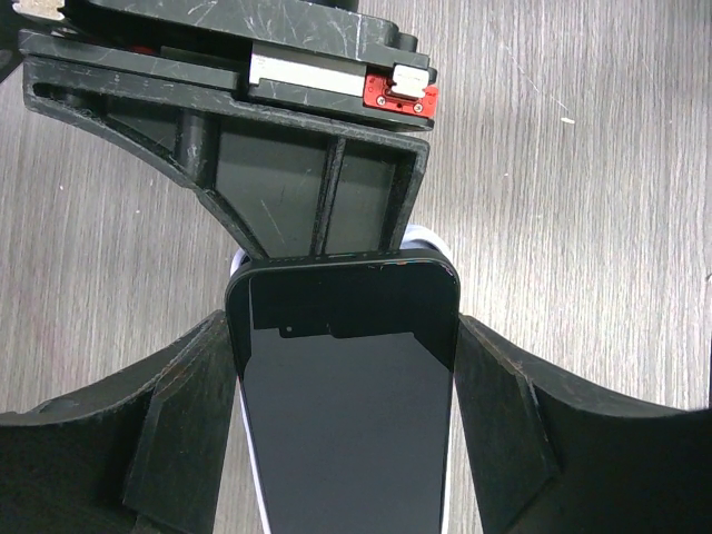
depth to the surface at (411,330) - 13.6 cm
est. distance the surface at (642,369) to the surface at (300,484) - 23.0 cm
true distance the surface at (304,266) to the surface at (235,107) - 4.5 cm
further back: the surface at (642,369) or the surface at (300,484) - the surface at (642,369)
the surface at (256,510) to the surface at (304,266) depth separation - 15.3 cm
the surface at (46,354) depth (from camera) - 29.1 cm
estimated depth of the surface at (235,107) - 10.5 cm
